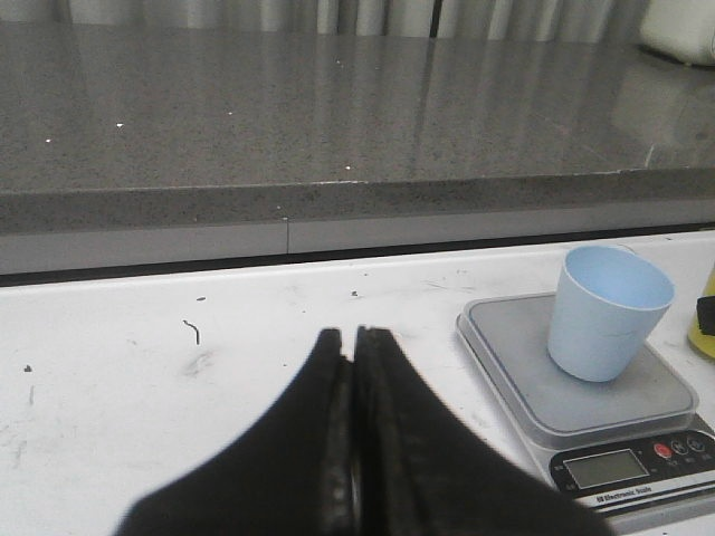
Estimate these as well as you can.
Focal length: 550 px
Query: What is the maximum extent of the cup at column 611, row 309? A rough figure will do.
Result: 10 cm.
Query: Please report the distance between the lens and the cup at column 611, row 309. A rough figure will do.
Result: 37 cm.
